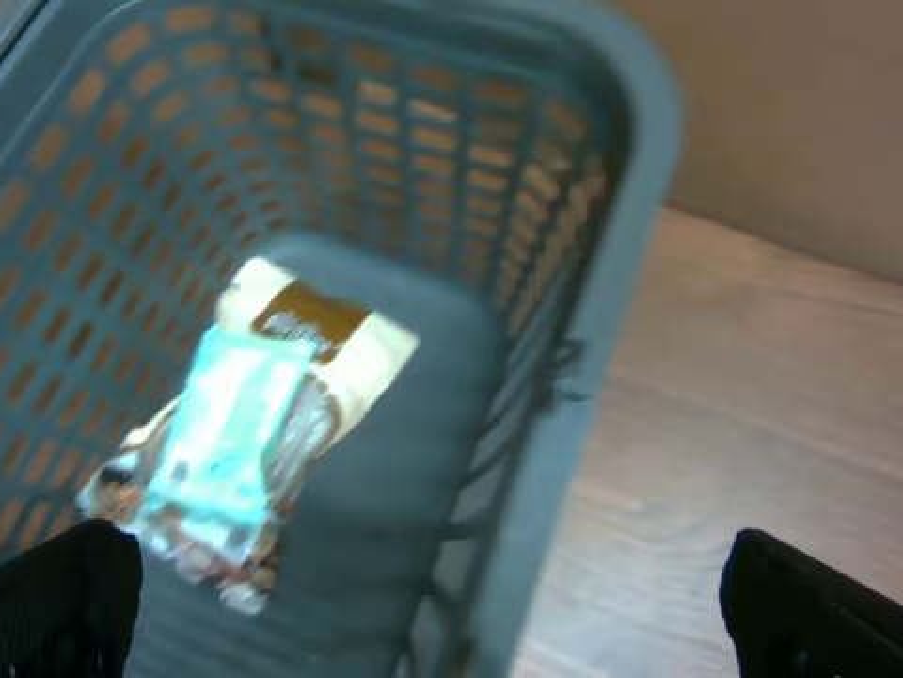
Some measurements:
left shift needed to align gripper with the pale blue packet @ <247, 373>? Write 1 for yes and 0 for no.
1
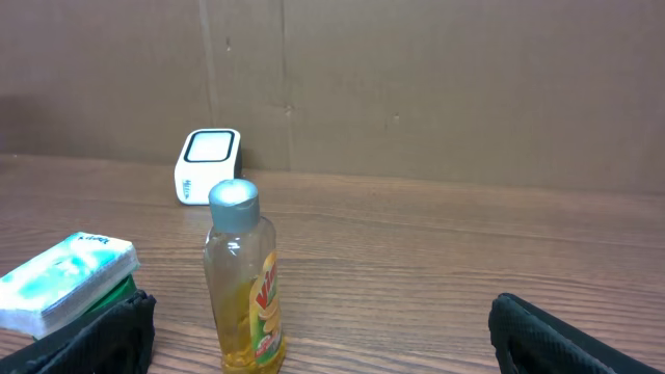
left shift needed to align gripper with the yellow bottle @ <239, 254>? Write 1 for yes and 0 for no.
1
